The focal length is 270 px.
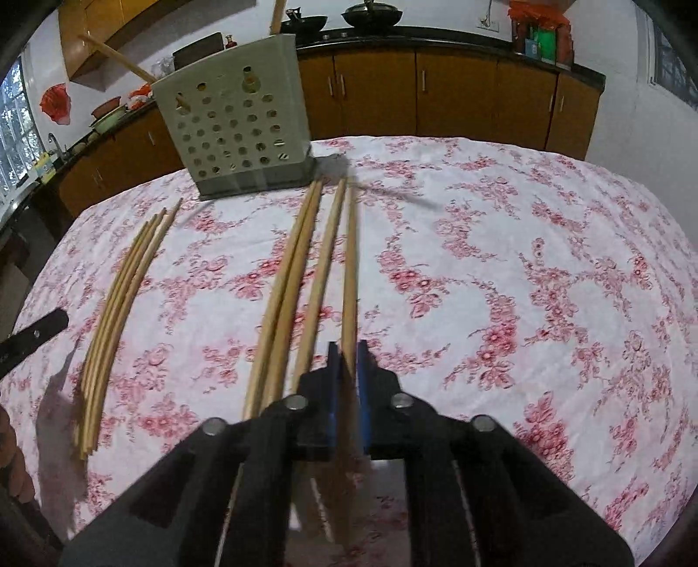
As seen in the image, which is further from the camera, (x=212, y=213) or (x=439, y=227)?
(x=212, y=213)

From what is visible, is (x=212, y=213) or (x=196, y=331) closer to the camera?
(x=196, y=331)

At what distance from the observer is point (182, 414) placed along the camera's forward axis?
0.117 metres

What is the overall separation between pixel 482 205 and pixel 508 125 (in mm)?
1388

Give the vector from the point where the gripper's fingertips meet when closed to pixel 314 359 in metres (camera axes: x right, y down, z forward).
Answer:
(-0.018, 0.002, 0.005)

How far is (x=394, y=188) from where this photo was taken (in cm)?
22.4

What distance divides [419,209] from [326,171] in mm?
109

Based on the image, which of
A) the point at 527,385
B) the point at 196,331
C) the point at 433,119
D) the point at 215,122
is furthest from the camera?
the point at 433,119

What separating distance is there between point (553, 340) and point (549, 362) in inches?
0.58

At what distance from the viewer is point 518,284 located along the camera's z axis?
0.486ft

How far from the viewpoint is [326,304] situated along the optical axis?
155 mm

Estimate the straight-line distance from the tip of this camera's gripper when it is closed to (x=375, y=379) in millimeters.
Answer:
37

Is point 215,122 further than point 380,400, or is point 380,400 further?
point 215,122

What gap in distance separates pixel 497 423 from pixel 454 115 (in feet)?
4.768

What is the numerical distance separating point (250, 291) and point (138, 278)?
12.6cm

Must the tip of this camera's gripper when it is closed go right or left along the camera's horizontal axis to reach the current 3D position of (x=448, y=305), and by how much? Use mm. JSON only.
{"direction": "right", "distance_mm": 57}

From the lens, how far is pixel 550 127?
3.242 ft

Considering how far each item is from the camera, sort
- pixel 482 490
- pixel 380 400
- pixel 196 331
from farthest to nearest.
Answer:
1. pixel 196 331
2. pixel 380 400
3. pixel 482 490

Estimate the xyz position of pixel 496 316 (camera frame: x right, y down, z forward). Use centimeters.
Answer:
(8.5, 1.8, 13.6)

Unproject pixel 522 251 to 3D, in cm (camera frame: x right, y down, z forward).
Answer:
(12.9, -2.4, 16.6)

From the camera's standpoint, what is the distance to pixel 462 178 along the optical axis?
0.758 ft

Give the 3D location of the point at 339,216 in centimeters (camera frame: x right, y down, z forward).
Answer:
(-0.6, -5.3, 20.5)

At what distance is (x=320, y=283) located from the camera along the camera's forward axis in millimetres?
163

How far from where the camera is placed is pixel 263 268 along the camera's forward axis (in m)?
0.179

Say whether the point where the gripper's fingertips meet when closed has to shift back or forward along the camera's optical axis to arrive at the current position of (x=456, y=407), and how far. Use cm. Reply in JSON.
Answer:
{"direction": "back", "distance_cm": 2.0}

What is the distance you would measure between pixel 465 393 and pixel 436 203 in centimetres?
15.3

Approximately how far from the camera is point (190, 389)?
12.7 cm
